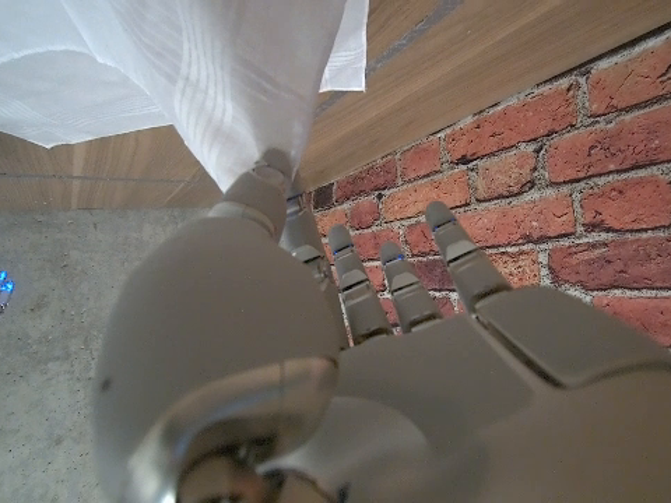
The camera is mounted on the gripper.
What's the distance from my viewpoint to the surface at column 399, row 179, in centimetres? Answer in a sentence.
The distance from the camera to the surface at column 399, row 179 is 64.1 cm.
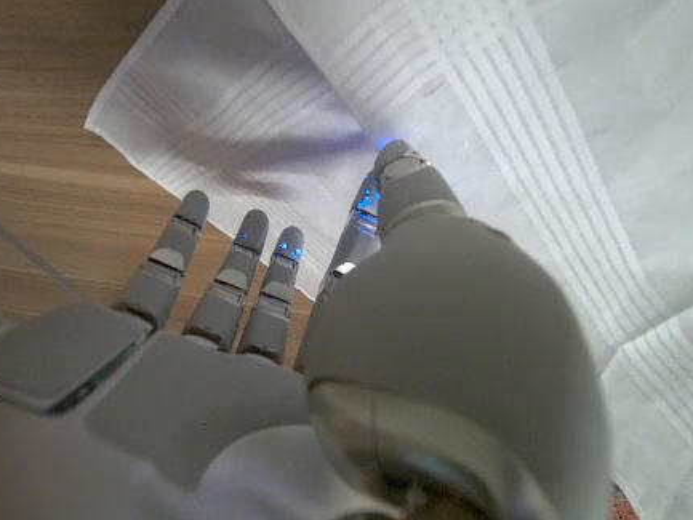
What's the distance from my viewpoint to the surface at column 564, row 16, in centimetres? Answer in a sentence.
The distance from the camera to the surface at column 564, row 16 is 13.5 cm.
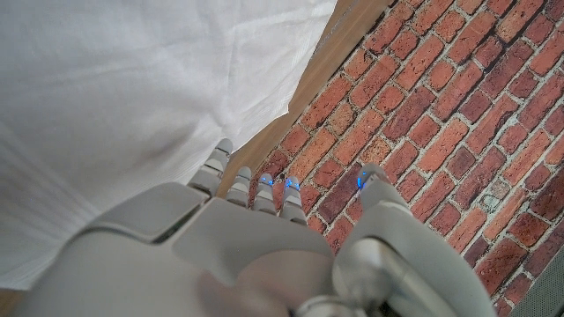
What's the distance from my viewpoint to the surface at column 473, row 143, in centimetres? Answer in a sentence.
The distance from the camera to the surface at column 473, row 143 is 58.1 cm.
